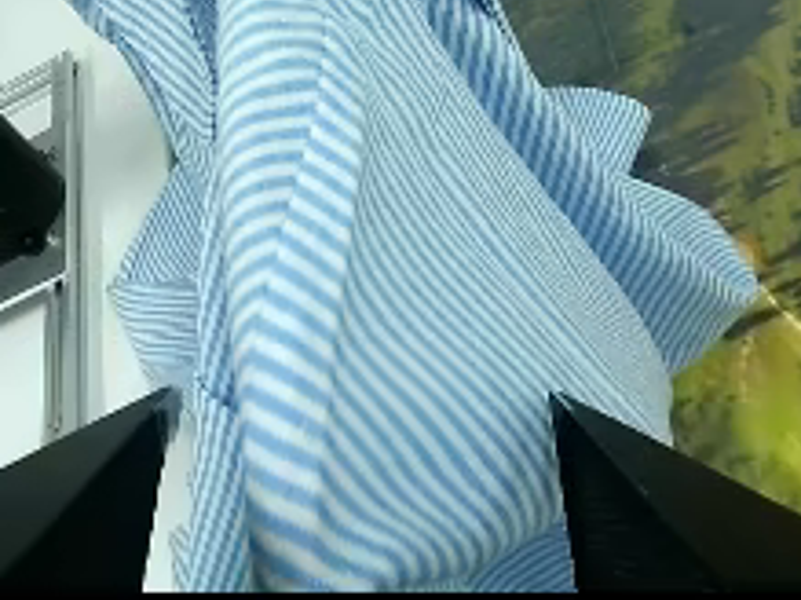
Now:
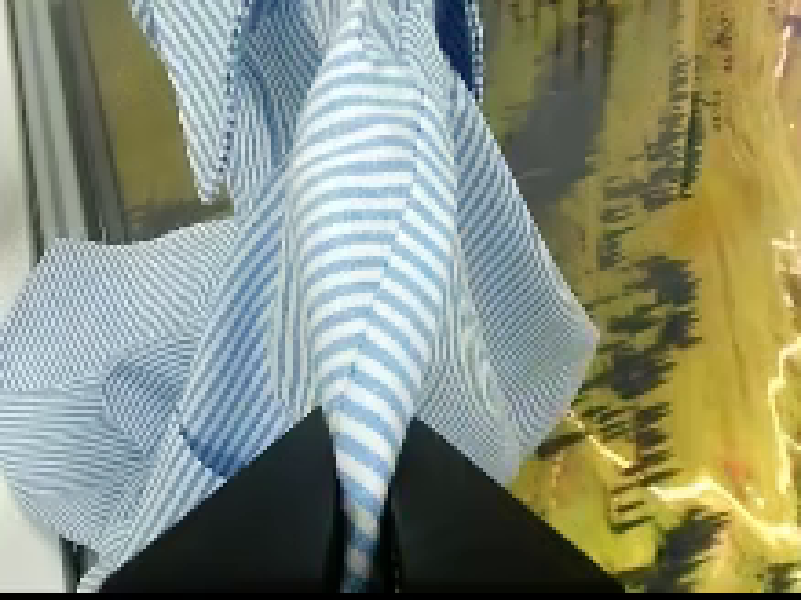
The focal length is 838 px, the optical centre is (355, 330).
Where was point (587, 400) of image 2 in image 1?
[780, 273]
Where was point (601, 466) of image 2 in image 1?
[800, 345]
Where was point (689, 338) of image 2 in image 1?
out of view
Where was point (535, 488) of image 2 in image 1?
[721, 371]
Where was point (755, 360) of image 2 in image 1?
out of view
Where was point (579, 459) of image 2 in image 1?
[773, 338]
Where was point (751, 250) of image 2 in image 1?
out of view
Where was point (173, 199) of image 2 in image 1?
hidden
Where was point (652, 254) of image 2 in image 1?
out of view
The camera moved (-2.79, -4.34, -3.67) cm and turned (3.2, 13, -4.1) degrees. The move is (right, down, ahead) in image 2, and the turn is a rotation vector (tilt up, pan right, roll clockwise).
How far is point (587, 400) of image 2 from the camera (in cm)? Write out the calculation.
Match in image 1: (780, 273)
Lens distortion: small
With the camera's turn undone = (780, 273) rotated by (-3.2, -13, 4.1) degrees = (563, 344)
Parallax in y = 344 - 400 = -56 px
Pixels from centre = 344 - 330 = 14 px
Depth = (focal length * move down - pixels from centre * move ahead) / parallax = (838 * (-4.34) - 14 * (-3.67)) / (-56) = (-3636.92 - (-51.38)) / (-56) = -3585.54 / (-56) = 64.0 cm
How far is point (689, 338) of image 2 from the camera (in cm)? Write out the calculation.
Match in image 1: out of view, so can't triangulate
Estimated depth ≈ 65.5 cm
